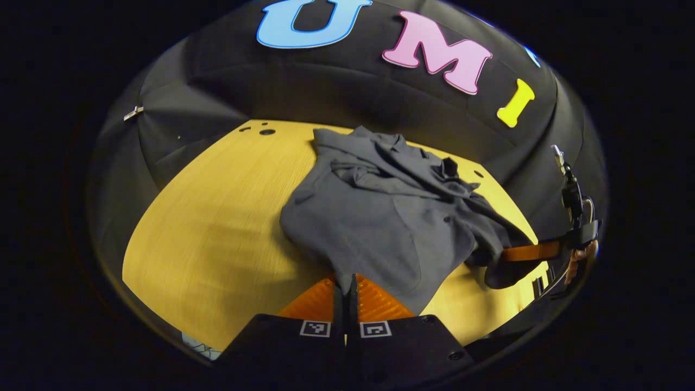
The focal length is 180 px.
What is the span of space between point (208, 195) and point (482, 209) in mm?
564

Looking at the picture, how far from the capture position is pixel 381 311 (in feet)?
0.267

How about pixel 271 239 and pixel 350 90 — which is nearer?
pixel 271 239

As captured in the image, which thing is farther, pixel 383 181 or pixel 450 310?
pixel 383 181

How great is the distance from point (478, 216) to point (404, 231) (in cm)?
17.9

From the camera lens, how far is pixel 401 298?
0.179 m

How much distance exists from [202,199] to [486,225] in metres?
0.551

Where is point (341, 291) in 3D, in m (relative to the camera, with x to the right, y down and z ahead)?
(-0.004, 0.074, 0.108)

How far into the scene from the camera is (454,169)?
1.215ft

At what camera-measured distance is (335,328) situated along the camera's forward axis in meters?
0.063

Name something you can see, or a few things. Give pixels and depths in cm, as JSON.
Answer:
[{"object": "wooden table", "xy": [217, 217], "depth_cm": 22.9}, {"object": "black booth wall", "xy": [326, 87], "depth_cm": 43.4}, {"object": "dark grey buttoned shirt", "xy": [380, 217], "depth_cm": 28.7}]

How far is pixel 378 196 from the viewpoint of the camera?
327mm

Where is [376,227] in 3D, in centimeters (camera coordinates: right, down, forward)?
(4.7, 4.9, 27.0)

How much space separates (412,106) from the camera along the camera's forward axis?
47.5 cm

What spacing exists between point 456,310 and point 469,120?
2.221 feet

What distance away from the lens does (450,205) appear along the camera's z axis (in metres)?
0.340

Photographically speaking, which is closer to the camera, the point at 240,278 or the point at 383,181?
the point at 240,278

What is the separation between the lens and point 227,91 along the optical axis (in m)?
0.389
